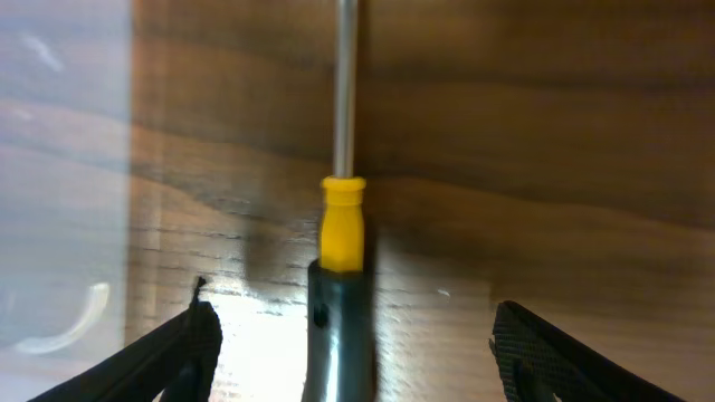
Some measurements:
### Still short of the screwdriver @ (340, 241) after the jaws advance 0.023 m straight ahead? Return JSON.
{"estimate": false}

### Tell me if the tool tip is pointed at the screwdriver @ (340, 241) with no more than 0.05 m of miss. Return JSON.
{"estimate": true}

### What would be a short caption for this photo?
Gripper above a screwdriver

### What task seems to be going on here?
Picking up a screwdriver

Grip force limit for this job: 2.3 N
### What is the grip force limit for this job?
2.3 N

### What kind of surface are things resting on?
They are on a brown surface with a wood grain.

